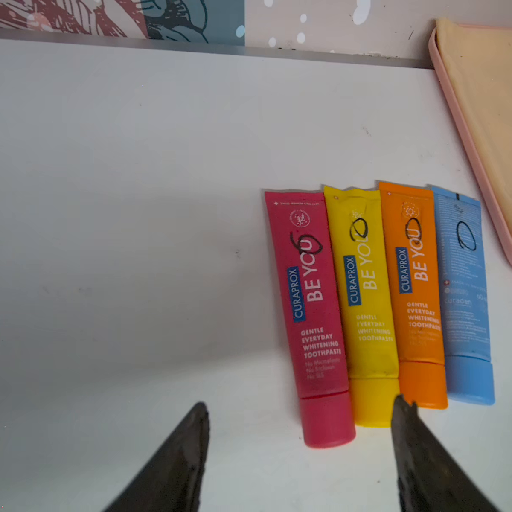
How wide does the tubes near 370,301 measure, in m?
About 0.032 meters, judging by the image.
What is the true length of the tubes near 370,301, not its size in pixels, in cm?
Somewhere around 14.6 centimeters.
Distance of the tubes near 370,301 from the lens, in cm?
Roughly 17.5 centimeters from the viewpoint.
